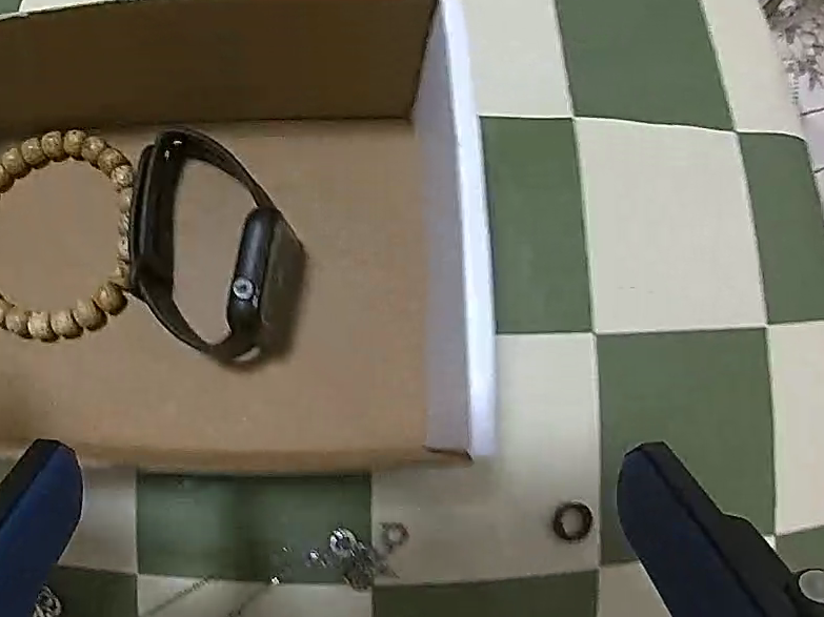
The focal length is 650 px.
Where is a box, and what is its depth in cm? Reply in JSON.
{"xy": [338, 95], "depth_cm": 21.0}
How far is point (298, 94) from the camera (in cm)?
20.8
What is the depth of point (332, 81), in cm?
20.3
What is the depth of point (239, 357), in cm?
20.4
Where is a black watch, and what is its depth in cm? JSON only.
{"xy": [261, 299], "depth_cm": 17.8}
